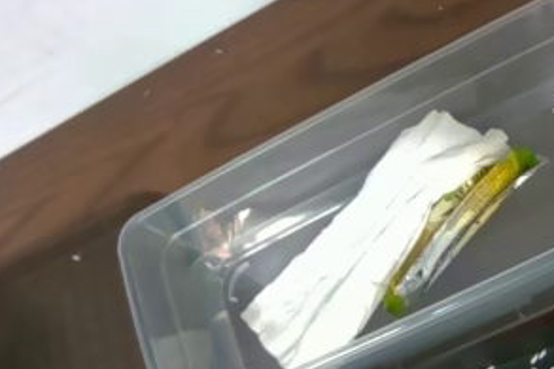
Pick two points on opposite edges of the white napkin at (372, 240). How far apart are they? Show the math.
Real size ≈ 19.4 cm
Opposite edges: (273, 353), (471, 129)
Apparent size = √((471 - 273)² + (353 - 129)²) = 299 px
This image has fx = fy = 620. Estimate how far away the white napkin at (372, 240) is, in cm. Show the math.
Distance = focal length × real size / apparent size = 620 × 19.4 / 299 = 40.2 cm
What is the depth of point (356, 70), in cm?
46.8
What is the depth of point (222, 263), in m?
0.45
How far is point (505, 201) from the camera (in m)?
0.40
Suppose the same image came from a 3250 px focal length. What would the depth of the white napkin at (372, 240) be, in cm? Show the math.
Distance = focal length × real size / apparent size = 3250 × 19.4 / 299 = 210.9 cm
